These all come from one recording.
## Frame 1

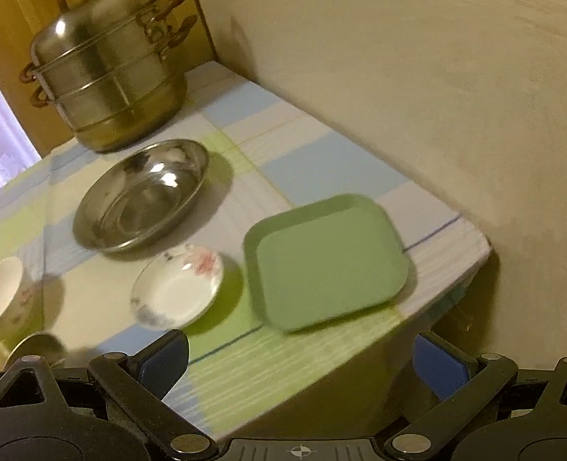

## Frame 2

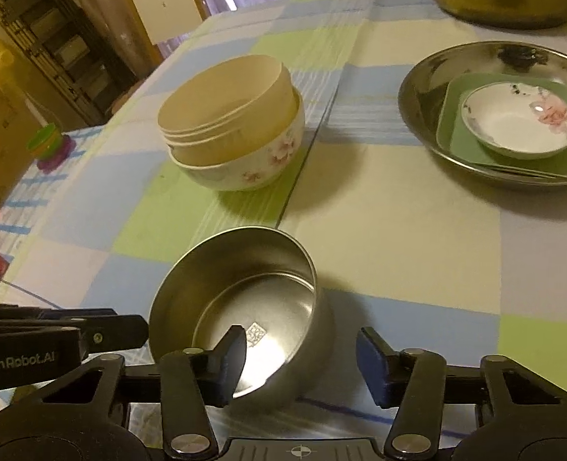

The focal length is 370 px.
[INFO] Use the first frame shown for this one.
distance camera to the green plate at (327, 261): 0.36 m
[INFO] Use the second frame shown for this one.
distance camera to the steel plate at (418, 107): 0.30 m
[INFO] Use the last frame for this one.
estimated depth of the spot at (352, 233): 0.28 m
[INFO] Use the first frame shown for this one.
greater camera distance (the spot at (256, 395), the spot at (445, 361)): The spot at (256, 395)
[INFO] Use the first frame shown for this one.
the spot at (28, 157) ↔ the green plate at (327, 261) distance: 1.77 m
